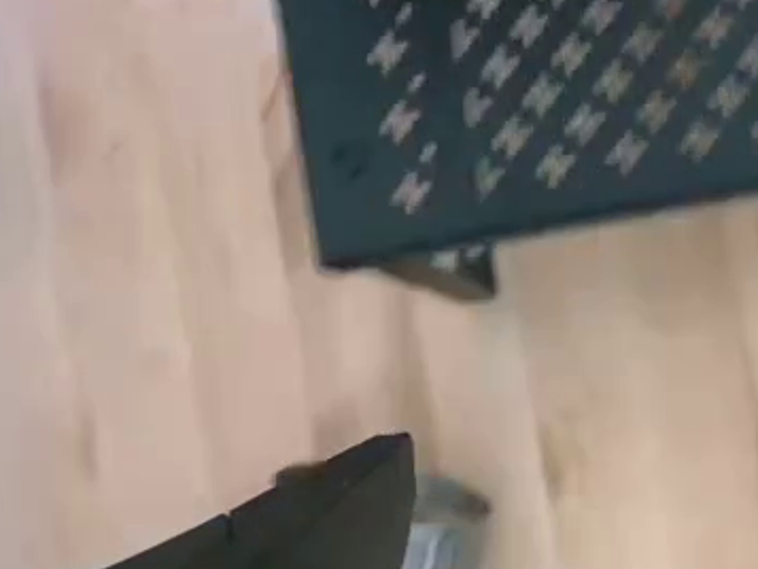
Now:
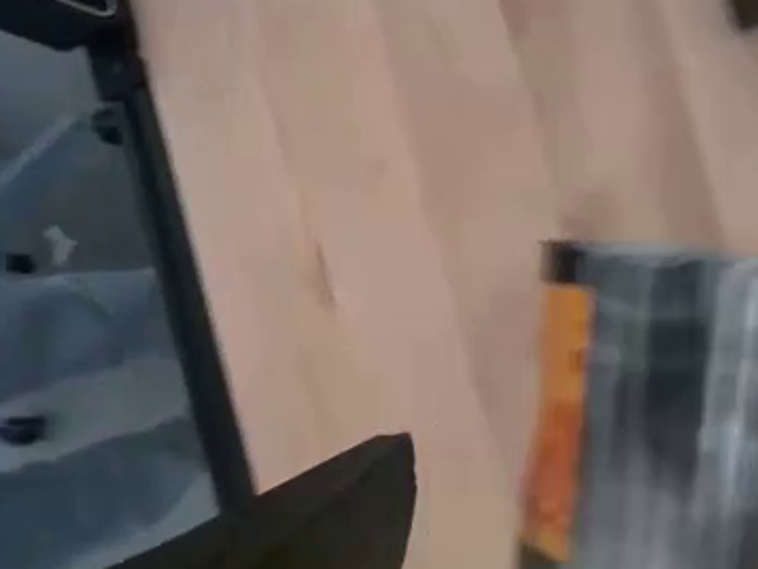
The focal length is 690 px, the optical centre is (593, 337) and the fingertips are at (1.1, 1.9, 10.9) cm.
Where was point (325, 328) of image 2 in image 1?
[84, 488]
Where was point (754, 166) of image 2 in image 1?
[467, 400]
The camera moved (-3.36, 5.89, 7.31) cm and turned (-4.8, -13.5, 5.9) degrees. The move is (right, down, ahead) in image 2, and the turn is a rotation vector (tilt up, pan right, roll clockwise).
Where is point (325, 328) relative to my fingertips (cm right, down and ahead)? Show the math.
In image 1: (84, 488)
Lens distortion: small
With the camera's turn undone = (84, 488) rotated by (4.8, 13.5, -5.9) degrees = (319, 450)
Shift in y = 450 - 328 = 122 px
Pixels from centre = 450 - 337 = 113 px
Depth = (focal length · move down - pixels from centre · move ahead) / shift = (690 · 5.89 - 113 · 7.31) / 122 = (4064.1 - 826.03) / 122 = 3238.07 / 122 = 26.5 cm
Right of the camera = (x - centre x) · depth / focal length = (325 - 593) · 26.5 / 690 = -10.3 cm
Down from the camera = (y - centre y) · depth / focal length = (328 - 337) · 26.5 / 690 = -0.3 cm
Offset = (right, down, depth) - fingertips = (-10.3, -0.3, 26.5) - (1.1, 1.9, 10.9) = (-11.4, -2.2, 15.6) cm
Between the fingers? no
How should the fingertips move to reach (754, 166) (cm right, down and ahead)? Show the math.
In image 1: (467, 400)
Lens distortion: small
With the camera's turn undone = (467, 400) rotated by (4.8, 13.5, -5.9) degrees = (635, 345)
Shift in y = 345 - 166 = 179 px
Pixels from centre = 345 - 337 = 8 px
Depth = (focal length · move down - pixels from centre · move ahead) / shift = (690 · 5.89 - 8 · 7.31) / 179 = (4064.1 - 58.48) / 179 = 4005.62 / 179 = 22.4 cm
Right of the camera = (x - centre x) · depth / focal length = (754 - 593) · 22.4 / 690 = 5.2 cm
Down from the camera = (y - centre y) · depth / focal length = (166 - 337) · 22.4 / 690 = -5.6 cm
Offset = (right, down, depth) - fingertips = (5.2, -5.6, 22.4) - (1.1, 1.9, 10.9) = (4.1, -7.5, 11.5) cm
Between the fingers? no
